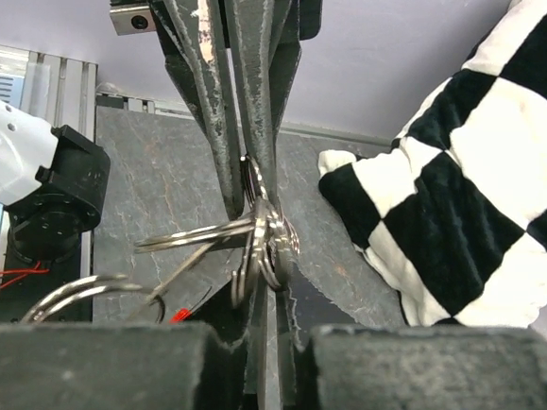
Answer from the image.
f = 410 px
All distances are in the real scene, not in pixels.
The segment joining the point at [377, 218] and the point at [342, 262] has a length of 0.086 meters.
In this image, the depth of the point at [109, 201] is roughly 0.506 meters.
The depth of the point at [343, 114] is 0.834 meters.
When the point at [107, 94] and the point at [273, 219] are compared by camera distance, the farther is the point at [107, 94].
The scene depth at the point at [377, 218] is 0.572 meters.
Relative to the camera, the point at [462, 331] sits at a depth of 0.034 meters.
